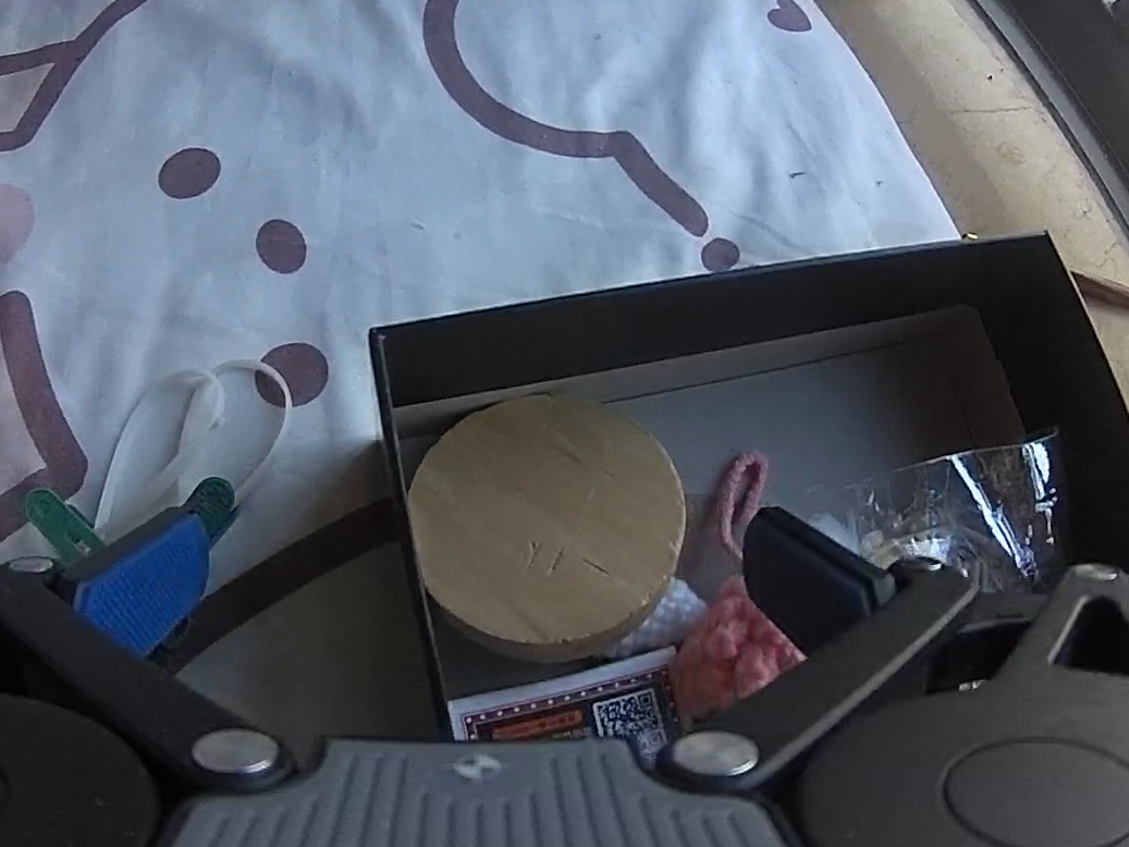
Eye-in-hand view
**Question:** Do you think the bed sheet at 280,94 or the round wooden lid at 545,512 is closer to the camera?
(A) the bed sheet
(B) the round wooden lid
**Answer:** (B)

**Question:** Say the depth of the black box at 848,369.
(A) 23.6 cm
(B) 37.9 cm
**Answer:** (A)

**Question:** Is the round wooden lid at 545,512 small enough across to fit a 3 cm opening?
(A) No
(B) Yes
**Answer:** (A)

